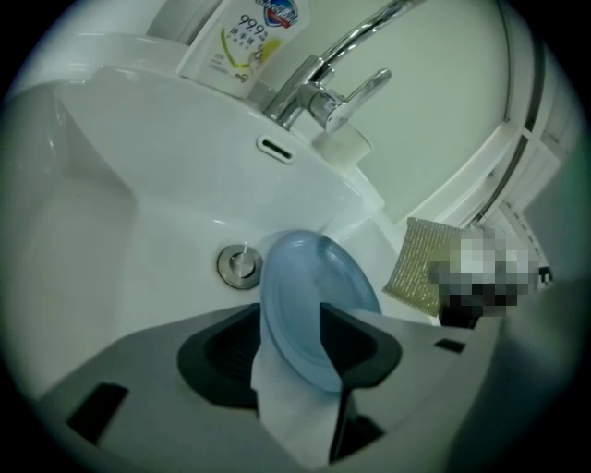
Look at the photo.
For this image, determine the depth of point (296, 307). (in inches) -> Around 7.1 in
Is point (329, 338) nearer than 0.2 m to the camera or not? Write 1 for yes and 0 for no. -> 1
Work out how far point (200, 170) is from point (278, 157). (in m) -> Around 0.092 m
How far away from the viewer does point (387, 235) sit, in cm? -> Around 33.2 cm
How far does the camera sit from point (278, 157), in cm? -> Around 15.8 cm
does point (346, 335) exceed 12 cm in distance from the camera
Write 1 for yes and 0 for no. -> 0
